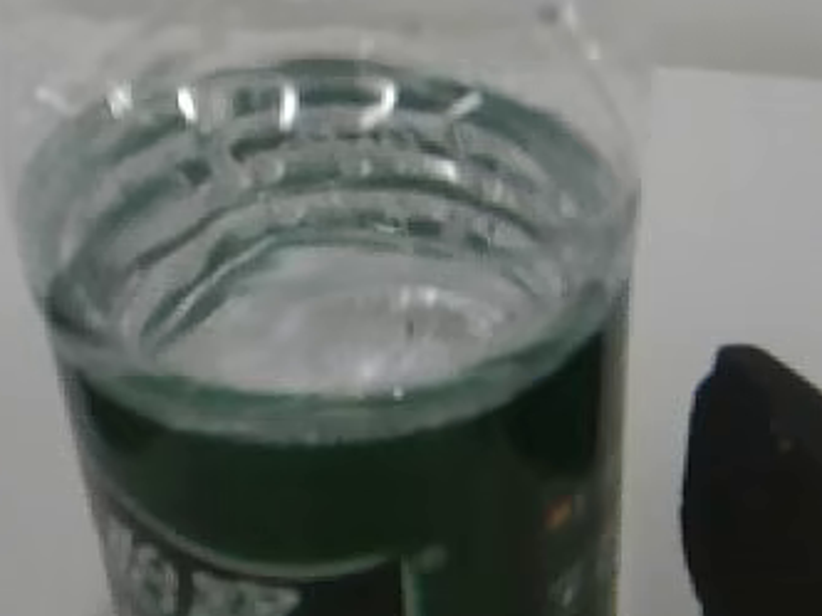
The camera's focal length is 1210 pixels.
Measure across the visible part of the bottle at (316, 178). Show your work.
True size ≈ 13.9 cm
Endpoints: (11, 178), (637, 178)
Size in the image = 637 − 11 = 626 px
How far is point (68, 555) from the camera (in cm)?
18.7
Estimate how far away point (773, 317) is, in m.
0.227
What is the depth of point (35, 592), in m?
0.182
